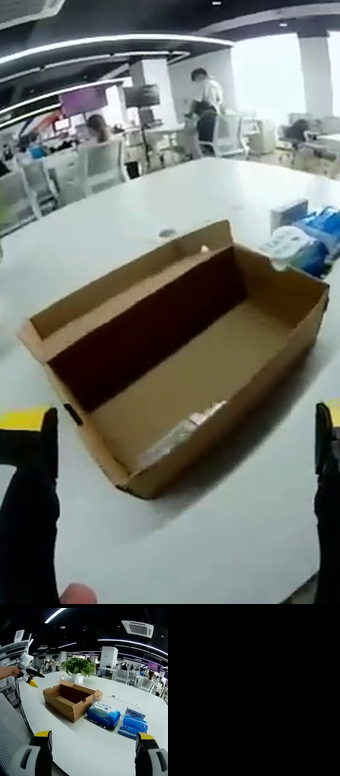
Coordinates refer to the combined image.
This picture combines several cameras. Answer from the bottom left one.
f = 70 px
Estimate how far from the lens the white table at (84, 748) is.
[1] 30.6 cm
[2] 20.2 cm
2
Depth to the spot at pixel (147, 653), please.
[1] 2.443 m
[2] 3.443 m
2
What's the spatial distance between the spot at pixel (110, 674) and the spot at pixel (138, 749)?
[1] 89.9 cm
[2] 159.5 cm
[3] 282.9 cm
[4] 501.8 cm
4
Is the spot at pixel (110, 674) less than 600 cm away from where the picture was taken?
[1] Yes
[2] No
1
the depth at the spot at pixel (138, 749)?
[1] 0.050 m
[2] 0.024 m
1
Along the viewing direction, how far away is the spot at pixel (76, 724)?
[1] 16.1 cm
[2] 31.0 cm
2
